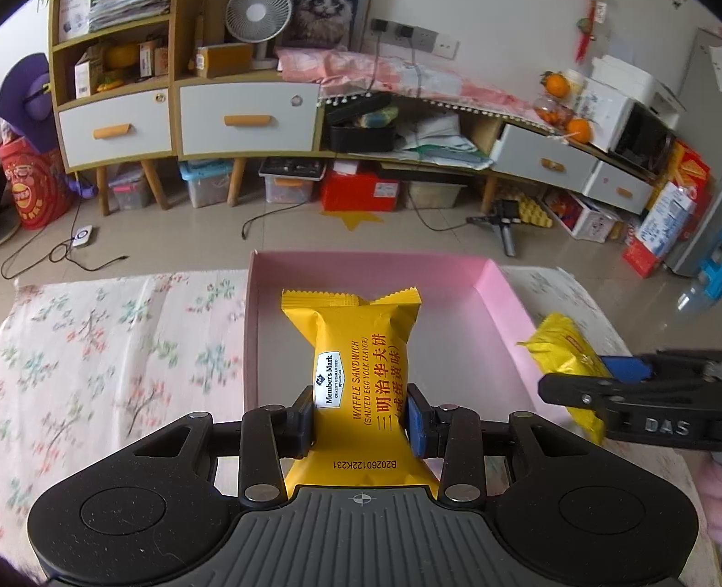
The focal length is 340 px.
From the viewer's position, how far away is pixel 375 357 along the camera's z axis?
0.133m

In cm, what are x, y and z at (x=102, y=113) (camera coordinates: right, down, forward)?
(-68.9, -49.4, 62.2)

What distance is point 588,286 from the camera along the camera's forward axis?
3.472 ft

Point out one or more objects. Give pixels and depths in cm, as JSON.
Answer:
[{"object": "orange-yellow waffle sandwich packet", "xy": [357, 341], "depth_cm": 13.9}, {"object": "floral cloth", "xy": [110, 341], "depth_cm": 25.3}, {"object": "pink box", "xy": [500, 296], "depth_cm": 34.1}, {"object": "cabinet", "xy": [188, 117], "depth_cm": 72.0}]

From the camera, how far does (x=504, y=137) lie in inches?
35.89

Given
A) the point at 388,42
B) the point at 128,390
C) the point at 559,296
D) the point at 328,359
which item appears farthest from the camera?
the point at 388,42

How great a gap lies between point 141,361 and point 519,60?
142.2cm

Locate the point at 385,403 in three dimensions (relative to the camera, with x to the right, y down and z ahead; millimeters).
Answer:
(9, 40, 121)

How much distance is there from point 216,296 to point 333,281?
4.58 inches

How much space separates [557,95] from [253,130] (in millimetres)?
1106

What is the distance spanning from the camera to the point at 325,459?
10.6cm

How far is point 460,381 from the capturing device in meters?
0.291

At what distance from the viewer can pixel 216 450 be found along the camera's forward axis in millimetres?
84

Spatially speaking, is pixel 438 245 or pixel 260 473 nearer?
pixel 260 473

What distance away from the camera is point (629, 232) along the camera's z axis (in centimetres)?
129.3

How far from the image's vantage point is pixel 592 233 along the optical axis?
1265 millimetres

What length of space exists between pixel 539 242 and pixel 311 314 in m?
1.242

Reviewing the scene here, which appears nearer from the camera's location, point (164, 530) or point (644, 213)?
point (164, 530)
